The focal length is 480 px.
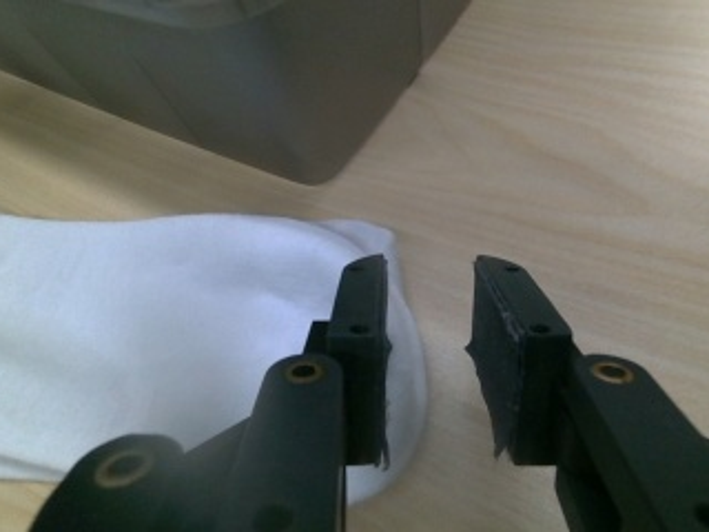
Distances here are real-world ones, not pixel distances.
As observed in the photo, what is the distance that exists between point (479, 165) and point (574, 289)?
55 millimetres

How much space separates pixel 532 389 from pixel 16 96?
275 millimetres

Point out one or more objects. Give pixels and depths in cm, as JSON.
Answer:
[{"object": "sock", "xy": [120, 289], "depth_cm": 16.5}]

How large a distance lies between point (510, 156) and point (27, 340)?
0.172 m

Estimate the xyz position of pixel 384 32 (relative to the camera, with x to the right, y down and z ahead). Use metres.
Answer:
(0.010, -0.077, 0.157)

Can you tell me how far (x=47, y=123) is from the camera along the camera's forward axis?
0.228 metres

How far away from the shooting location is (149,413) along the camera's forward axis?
12.4 centimetres

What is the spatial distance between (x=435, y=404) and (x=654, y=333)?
6.2 centimetres

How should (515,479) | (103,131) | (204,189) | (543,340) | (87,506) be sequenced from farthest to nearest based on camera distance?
(103,131) → (204,189) → (515,479) → (543,340) → (87,506)

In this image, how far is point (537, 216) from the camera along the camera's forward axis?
0.489 feet

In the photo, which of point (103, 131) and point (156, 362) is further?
point (103, 131)

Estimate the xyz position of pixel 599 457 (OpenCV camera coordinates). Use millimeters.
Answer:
(30, 24, 57)

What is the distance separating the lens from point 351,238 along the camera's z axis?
0.156 meters

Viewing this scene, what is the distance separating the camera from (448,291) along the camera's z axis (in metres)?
0.143

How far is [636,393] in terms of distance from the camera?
0.061 metres

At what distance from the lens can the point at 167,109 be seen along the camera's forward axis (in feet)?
0.579

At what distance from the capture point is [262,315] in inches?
4.77
